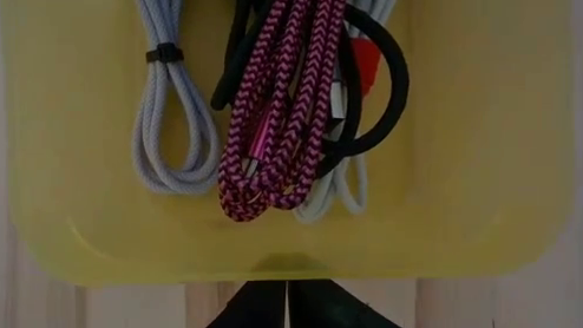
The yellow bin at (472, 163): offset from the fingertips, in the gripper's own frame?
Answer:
Right: 7.5 cm, up: 2.3 cm and forward: 5.2 cm
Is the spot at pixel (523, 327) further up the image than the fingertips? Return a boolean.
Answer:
False
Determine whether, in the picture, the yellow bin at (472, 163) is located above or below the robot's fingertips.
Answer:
Above
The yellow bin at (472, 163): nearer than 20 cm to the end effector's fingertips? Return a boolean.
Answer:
True
